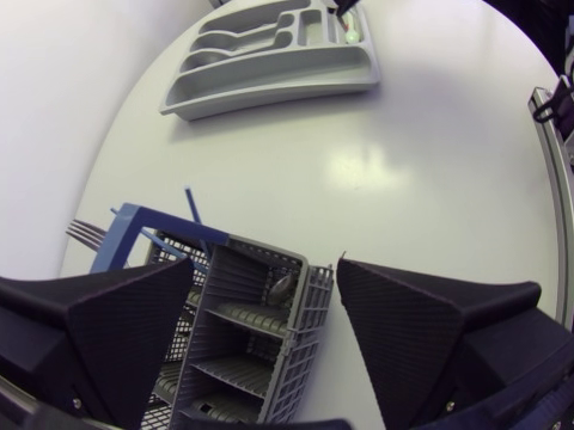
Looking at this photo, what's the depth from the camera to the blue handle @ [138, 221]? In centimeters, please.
12.7
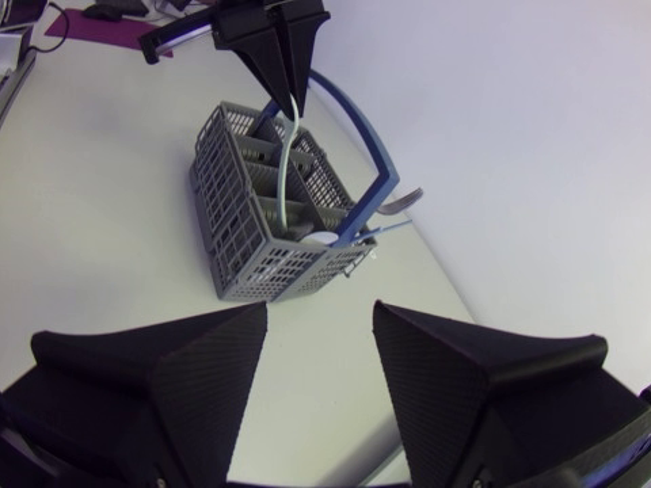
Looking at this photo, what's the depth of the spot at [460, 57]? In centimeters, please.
67.3
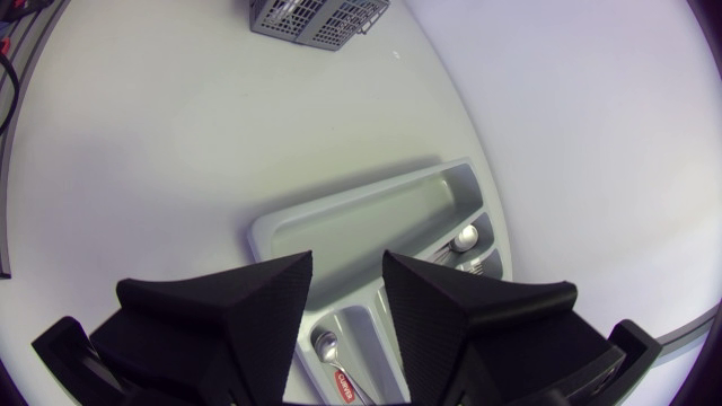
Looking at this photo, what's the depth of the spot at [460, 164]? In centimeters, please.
36.2
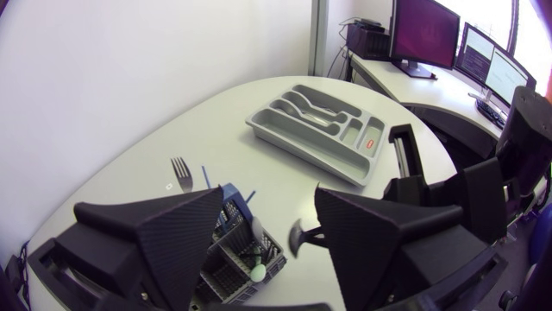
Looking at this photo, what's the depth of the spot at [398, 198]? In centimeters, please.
10.7
